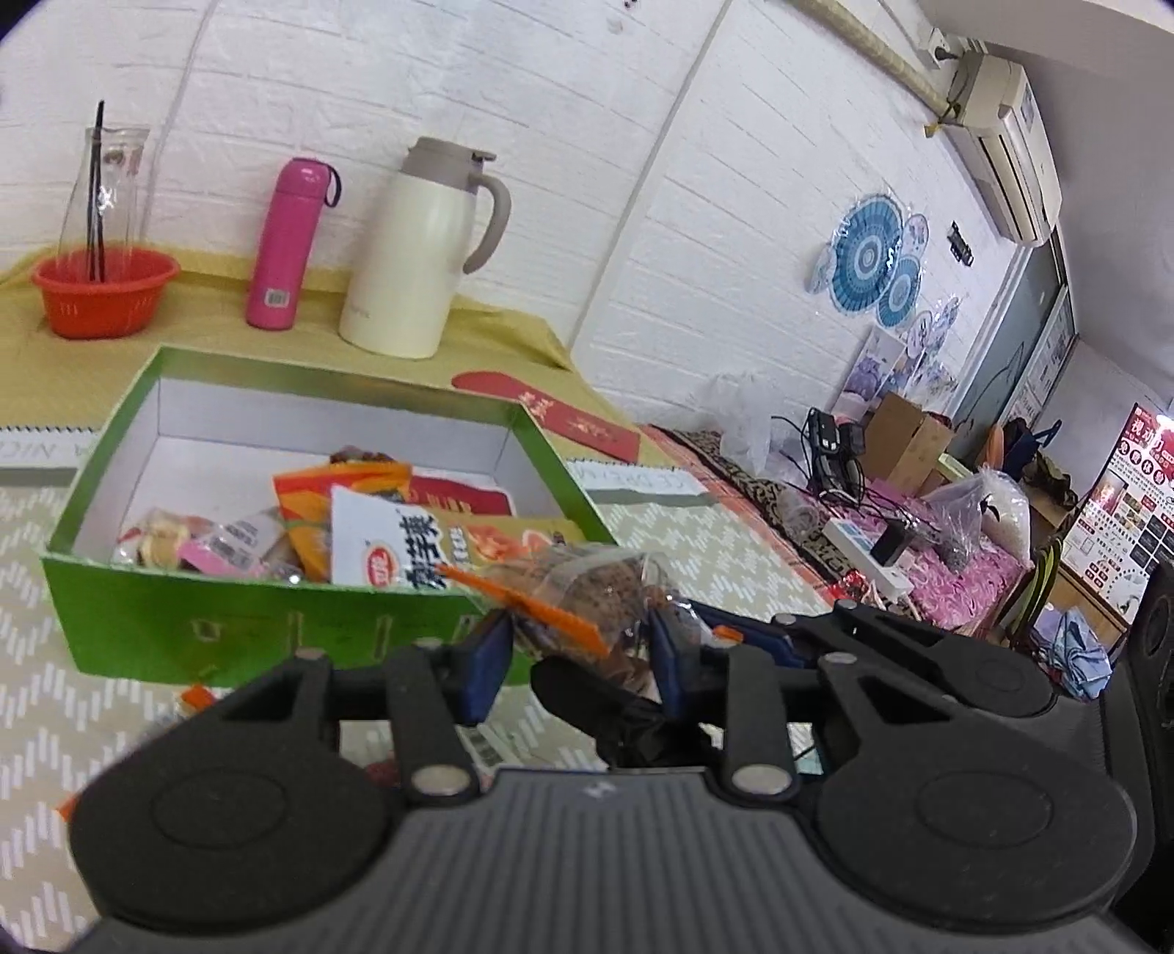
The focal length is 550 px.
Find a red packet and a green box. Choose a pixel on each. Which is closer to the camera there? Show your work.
Red packet: pixel (556, 415), depth ~ 62.0 cm
Green box: pixel (202, 432), depth ~ 30.3 cm
Depths: 30.3 < 62.0
Closer to the camera: green box
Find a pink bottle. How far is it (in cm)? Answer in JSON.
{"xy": [303, 183], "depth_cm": 45.6}
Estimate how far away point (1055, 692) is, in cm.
12.0
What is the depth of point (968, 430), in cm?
216.6
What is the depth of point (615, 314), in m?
0.871
